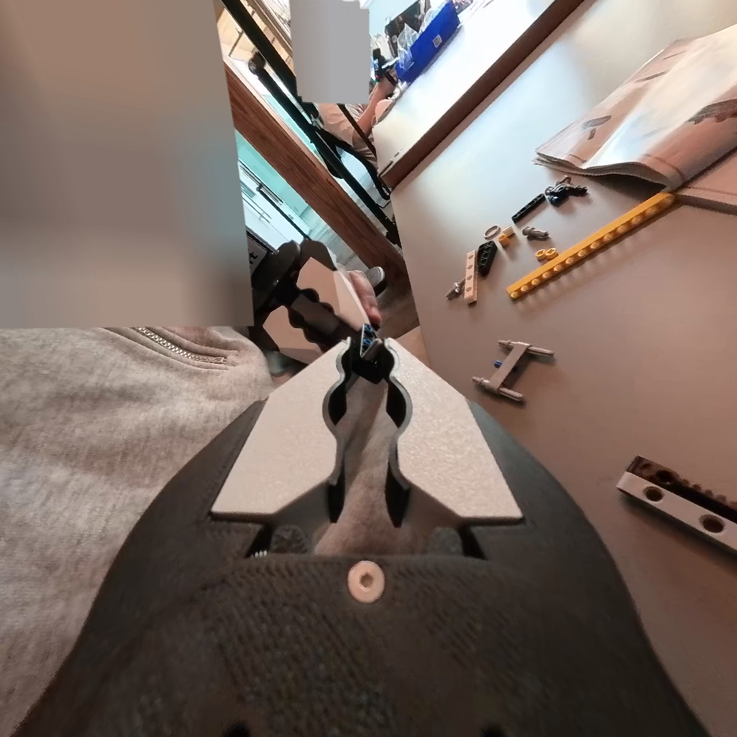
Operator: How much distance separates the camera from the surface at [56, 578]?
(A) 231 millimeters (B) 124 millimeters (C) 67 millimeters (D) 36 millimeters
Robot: B
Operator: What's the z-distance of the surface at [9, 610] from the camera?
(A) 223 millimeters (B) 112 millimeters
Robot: B
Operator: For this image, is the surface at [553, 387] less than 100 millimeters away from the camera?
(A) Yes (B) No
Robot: B
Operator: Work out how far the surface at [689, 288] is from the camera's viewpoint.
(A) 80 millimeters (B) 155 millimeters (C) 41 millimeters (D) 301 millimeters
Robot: B
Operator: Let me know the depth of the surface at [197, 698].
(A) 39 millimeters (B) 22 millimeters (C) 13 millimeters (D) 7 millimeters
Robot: A
